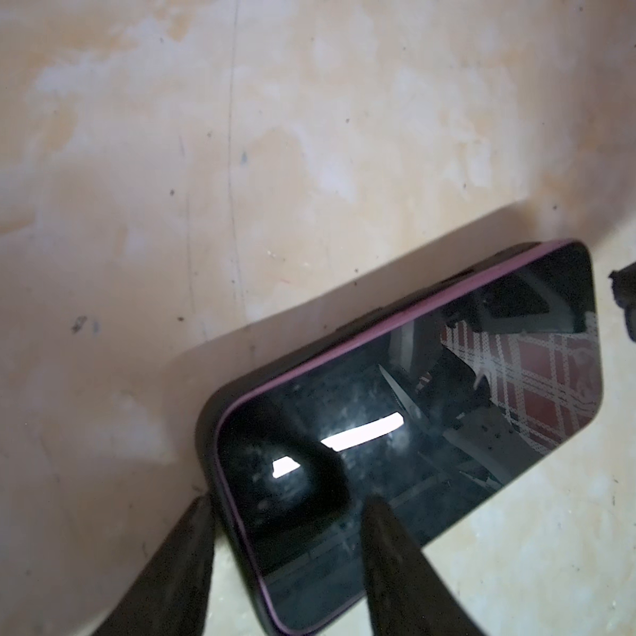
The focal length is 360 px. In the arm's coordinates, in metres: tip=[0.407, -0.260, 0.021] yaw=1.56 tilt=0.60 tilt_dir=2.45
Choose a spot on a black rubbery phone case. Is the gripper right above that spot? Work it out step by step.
Black rubbery phone case: at (203, 423)
Where the gripper would land: (284, 520)
Offset right in the image ≈ -0.019 m
Offset up in the image ≈ 0.025 m
Image right, in the arm's axes = (cos(yaw), sin(yaw)) = (cos(1.56), sin(1.56)) = (0.011, 1.000)
Image up, in the arm's axes = (-sin(yaw), cos(yaw)) = (-1.000, 0.011)
Move = offset right × image right + offset up × image up = -0.019 × (0.011, 1.000) + 0.025 × (-1.000, 0.011) = (-0.025, -0.019) m
Goal = tip + move = (0.407, -0.260) + (-0.025, -0.019) = (0.382, -0.279) m
Distance to move = √((-0.025)² + (-0.019)²) = 0.031 m
Lined up (within 0.02 m)? 0.031 ≥ 0.02, so no
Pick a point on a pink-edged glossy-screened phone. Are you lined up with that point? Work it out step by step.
Pink-edged glossy-screened phone: at (405, 413)
Where the gripper would land: (284, 520)
Offset right in the image ≈ 0.039 m
Offset up in the image ≈ 0.023 m
Image right, in the arm's axes = (cos(yaw), sin(yaw)) = (cos(1.56), sin(1.56)) = (0.011, 1.000)
Image up, in the arm's axes = (-sin(yaw), cos(yaw)) = (-1.000, 0.011)
Move = offset right × image right + offset up × image up = 0.039 × (0.011, 1.000) + 0.023 × (-1.000, 0.011) = (-0.023, 0.039) m
Goal = tip + move = (0.407, -0.260) + (-0.023, 0.039) = (0.384, -0.221) m
Distance to move = √((-0.023)² + 0.039²) = 0.045 m
Lined up (within 0.02 m)? 0.045 ≥ 0.02, so no
